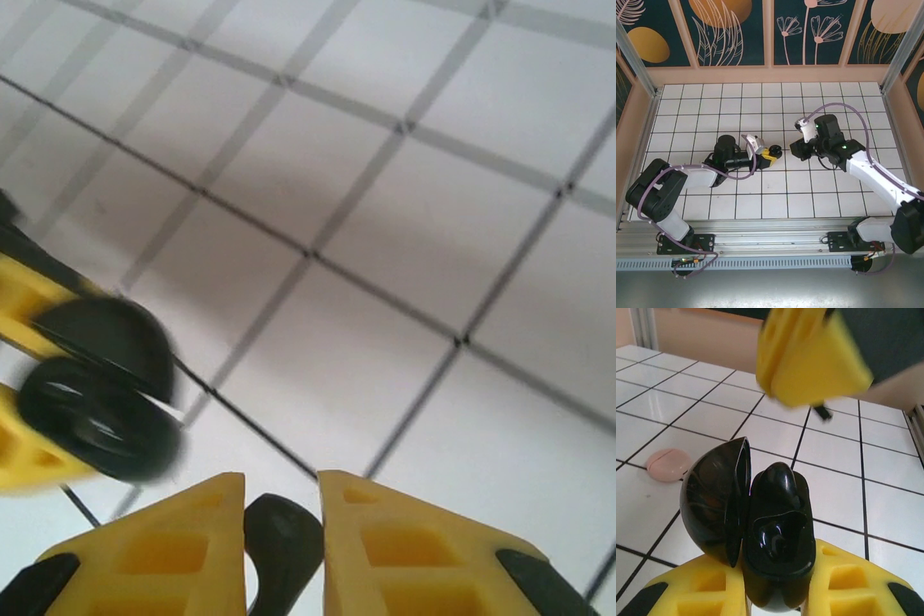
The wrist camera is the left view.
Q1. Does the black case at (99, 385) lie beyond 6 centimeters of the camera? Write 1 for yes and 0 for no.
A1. 1

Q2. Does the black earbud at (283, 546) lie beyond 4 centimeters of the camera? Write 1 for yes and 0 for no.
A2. 1

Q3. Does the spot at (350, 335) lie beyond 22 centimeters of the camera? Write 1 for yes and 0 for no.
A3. 1

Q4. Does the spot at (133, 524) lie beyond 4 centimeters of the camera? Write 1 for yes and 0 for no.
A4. 1

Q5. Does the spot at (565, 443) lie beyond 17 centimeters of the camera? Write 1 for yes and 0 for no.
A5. 1

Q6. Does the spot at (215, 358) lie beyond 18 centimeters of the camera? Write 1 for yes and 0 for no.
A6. 1

